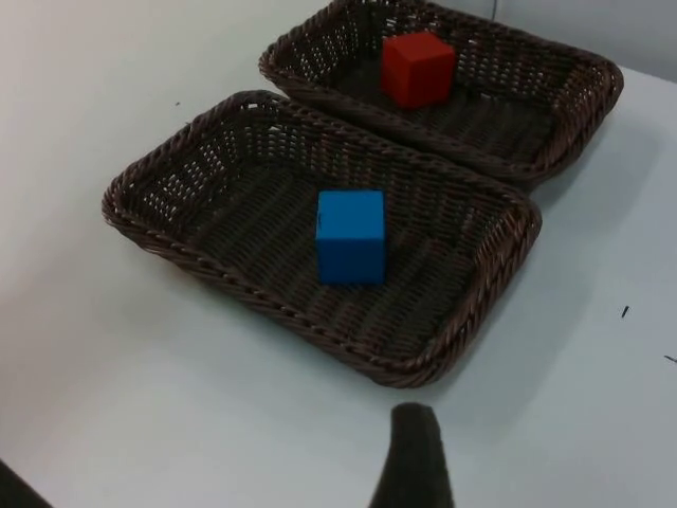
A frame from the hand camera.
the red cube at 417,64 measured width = 69 mm
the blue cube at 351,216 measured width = 48 mm
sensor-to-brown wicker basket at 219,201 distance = 551 mm
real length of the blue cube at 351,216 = 69 mm
